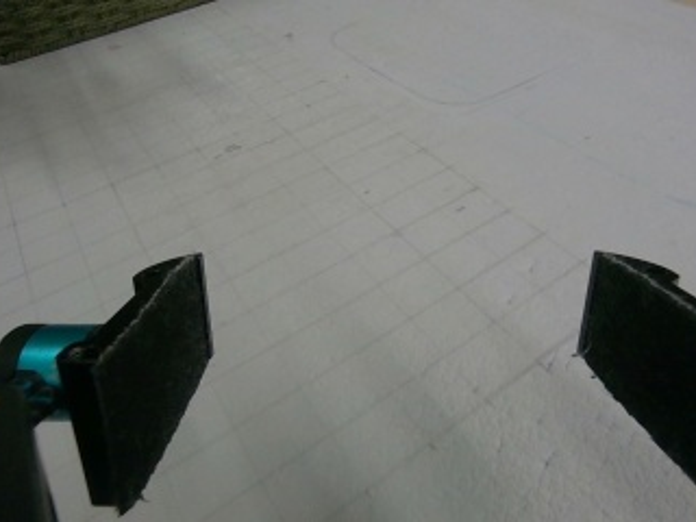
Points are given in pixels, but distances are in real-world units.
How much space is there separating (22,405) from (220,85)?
28.5 cm

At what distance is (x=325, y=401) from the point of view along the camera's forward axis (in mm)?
156

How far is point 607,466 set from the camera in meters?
0.137

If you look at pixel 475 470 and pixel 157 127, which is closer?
pixel 475 470

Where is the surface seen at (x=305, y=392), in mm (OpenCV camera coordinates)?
(-14, 44, 159)

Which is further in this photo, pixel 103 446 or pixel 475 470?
pixel 475 470

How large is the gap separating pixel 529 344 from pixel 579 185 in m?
0.095

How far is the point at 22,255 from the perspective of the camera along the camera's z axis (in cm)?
21.3

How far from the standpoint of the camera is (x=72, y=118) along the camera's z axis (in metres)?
0.294

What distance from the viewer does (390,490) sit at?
0.136m

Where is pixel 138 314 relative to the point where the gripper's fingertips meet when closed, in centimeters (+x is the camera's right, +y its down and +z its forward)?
(-4.3, 0.2, -3.5)

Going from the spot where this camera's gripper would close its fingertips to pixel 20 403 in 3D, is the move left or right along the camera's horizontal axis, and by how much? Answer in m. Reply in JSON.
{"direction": "left", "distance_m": 0.051}

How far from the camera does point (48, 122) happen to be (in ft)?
0.958

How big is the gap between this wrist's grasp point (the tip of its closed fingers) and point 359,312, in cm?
6.8

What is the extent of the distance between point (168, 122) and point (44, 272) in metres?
0.120

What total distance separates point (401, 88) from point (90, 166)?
0.609 ft

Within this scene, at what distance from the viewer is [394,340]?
0.558ft

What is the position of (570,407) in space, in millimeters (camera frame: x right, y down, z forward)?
(70, 46, 149)

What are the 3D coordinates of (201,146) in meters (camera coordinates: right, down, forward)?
(-0.082, -0.064, 0.262)

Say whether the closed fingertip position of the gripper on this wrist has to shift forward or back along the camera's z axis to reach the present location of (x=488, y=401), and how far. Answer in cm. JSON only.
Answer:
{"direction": "forward", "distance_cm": 4.0}

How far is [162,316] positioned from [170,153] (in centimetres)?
19.9

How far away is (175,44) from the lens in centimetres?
36.0

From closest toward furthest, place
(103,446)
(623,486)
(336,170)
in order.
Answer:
(103,446), (623,486), (336,170)

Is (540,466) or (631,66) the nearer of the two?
(540,466)

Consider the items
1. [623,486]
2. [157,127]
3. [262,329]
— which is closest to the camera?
[623,486]

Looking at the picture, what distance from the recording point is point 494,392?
154 mm
